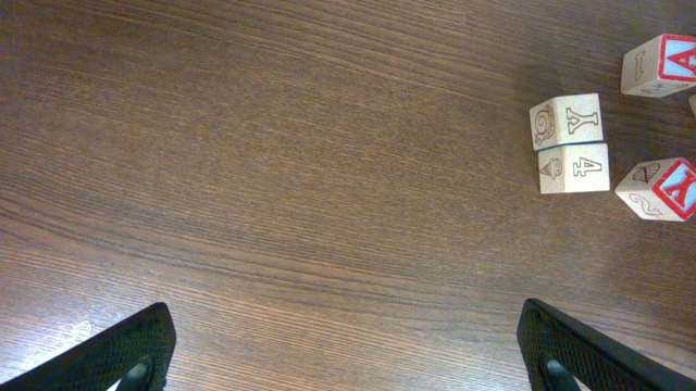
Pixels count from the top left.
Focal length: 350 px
What lateral correction lines the TCP up with the red-bordered block located at <678, 48>?
A) 211 millimetres right
B) 211 millimetres left

A

how far ahead along the gripper direction is the red-bordered block located at <678, 48>
A) 173 millimetres
B) 90 millimetres

A

